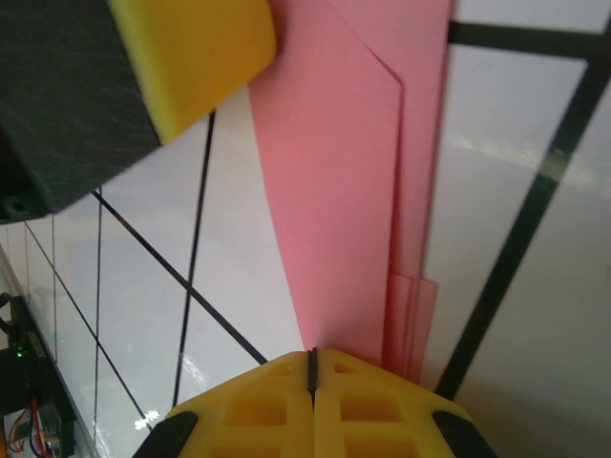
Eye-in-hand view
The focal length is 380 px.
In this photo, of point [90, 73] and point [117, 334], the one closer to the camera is point [90, 73].
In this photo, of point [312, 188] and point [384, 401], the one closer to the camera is point [384, 401].
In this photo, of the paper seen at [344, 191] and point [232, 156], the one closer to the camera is the paper seen at [344, 191].
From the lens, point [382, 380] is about 7.3 cm away.
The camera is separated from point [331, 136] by 9.0 cm.
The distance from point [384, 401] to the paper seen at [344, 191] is 4.6 cm.
